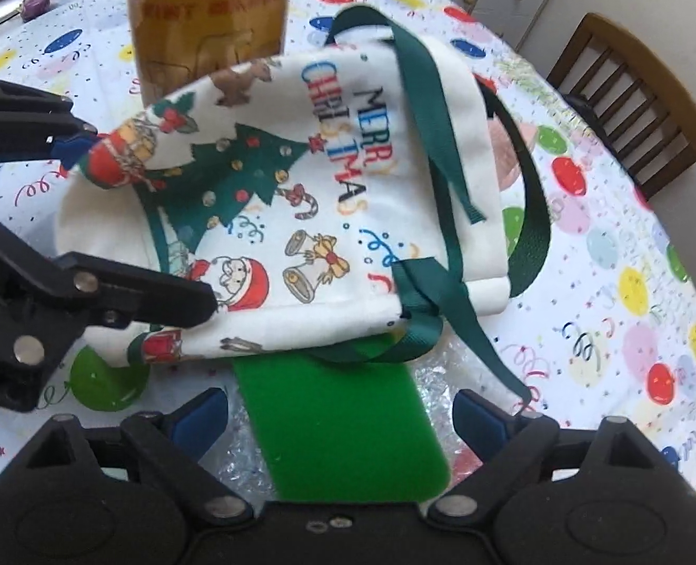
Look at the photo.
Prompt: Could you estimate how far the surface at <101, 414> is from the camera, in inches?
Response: approximately 6.1 inches

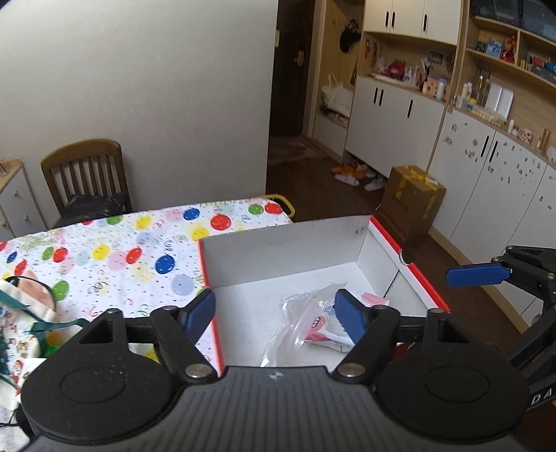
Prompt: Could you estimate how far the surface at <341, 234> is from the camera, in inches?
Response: approximately 16.3 inches

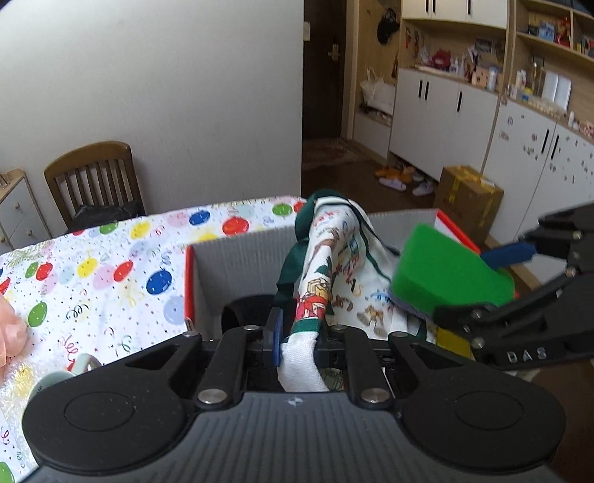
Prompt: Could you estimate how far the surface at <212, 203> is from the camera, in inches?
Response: approximately 47.8 inches

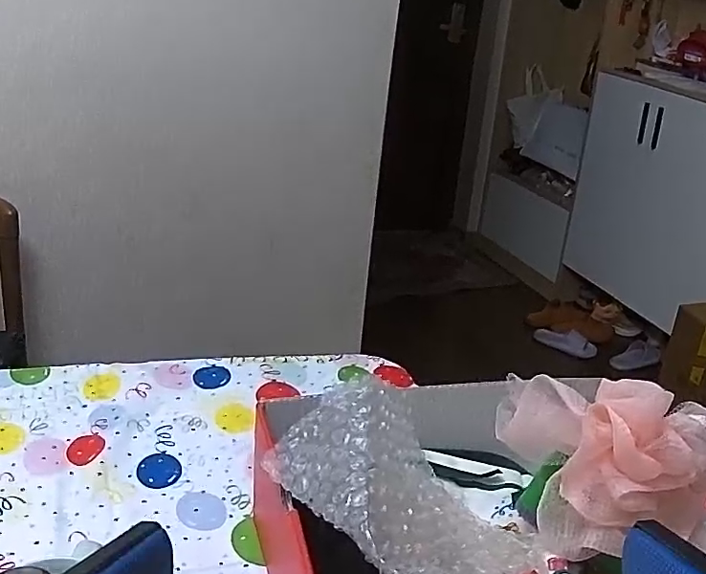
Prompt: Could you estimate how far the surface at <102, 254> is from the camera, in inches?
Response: approximately 51.9 inches

